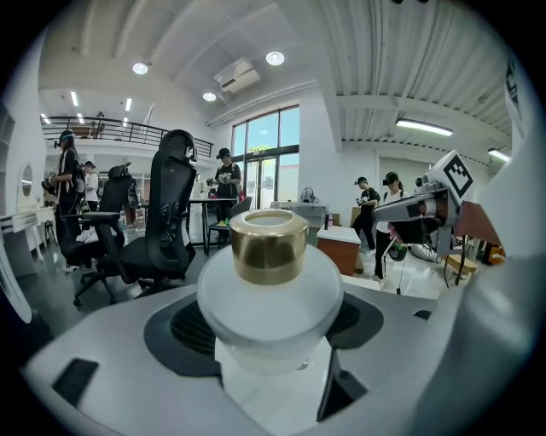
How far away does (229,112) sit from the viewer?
4.212 m

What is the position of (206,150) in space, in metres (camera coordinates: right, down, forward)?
(-2.995, -3.156, 5.192)

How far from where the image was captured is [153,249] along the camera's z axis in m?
0.469

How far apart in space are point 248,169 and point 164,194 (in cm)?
478.8

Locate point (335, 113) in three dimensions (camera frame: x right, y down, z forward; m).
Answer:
(1.070, -1.727, 1.637)

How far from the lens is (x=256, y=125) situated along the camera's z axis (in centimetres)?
446.5

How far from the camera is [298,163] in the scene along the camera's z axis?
3935mm

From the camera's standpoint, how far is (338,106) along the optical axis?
4.789ft

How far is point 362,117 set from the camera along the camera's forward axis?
177.4 centimetres

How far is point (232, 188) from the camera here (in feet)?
6.688

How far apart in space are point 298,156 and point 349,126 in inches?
74.33

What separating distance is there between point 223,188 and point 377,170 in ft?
12.162

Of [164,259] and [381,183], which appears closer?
[164,259]

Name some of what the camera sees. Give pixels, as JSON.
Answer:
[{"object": "gold cap", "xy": [268, 246]}]

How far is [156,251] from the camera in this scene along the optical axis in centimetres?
48.3

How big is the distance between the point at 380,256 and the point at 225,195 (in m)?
2.476

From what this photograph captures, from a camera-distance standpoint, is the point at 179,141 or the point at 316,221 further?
the point at 316,221

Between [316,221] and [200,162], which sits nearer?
[316,221]
